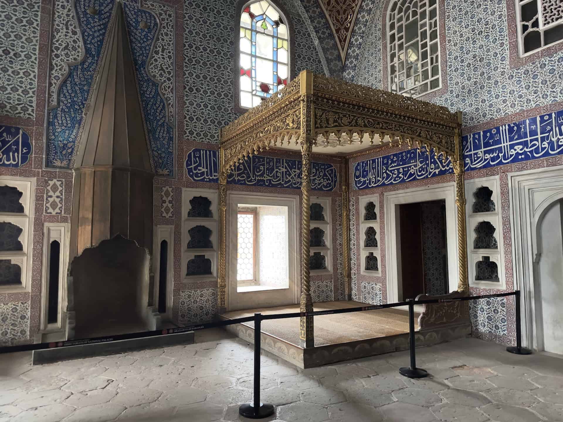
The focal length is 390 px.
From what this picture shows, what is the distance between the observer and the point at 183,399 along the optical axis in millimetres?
3090

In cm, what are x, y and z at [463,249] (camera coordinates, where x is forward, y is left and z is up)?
(504, -233, -49)

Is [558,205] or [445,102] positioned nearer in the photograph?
[558,205]

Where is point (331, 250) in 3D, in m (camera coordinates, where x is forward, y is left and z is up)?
(6.80, -0.87, -0.68)

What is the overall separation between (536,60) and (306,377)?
421cm

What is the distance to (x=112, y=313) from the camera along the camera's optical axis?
206 inches

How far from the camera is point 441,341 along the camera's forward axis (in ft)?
15.5

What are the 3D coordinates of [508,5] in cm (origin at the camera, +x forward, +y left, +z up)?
(468, -270, 245)

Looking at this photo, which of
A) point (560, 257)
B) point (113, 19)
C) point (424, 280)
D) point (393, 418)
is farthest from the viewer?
point (424, 280)

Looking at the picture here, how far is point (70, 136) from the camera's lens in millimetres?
4949

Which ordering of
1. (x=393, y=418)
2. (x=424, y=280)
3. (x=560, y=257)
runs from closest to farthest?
(x=393, y=418), (x=560, y=257), (x=424, y=280)

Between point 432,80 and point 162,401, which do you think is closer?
point 162,401

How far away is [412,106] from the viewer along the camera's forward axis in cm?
481

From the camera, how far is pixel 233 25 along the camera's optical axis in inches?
243

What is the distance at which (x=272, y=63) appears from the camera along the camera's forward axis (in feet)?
21.6

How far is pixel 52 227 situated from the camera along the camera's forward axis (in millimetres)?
4742

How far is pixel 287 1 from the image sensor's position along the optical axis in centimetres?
679

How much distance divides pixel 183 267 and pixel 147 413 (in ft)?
9.15

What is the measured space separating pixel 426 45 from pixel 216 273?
179 inches

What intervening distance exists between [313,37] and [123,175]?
4.26 meters

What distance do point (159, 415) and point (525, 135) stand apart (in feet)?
15.1

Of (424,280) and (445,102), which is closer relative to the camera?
(445,102)

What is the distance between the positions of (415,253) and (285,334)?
3.04 meters
